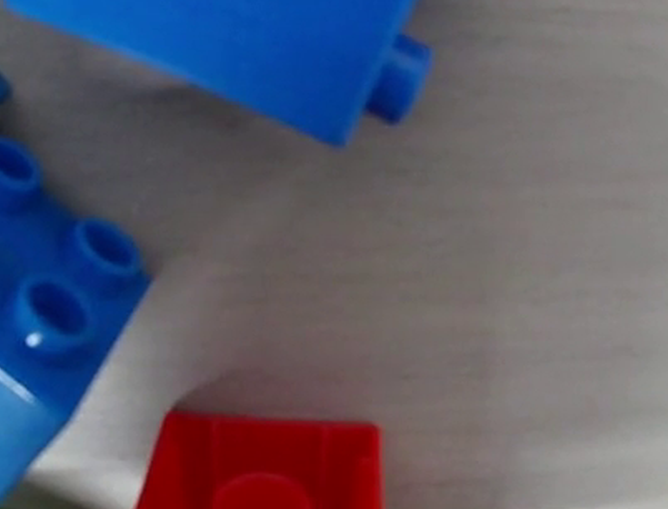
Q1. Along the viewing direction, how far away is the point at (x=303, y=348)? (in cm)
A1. That's 9.4 centimetres.

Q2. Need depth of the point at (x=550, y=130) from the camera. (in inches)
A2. Its depth is about 3.2 inches.

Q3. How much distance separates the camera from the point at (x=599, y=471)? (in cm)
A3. Approximately 10.2 centimetres.

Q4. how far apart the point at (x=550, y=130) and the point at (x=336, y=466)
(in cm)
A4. 5.3 centimetres or so.

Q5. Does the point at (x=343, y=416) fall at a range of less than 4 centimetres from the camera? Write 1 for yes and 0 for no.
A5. 0

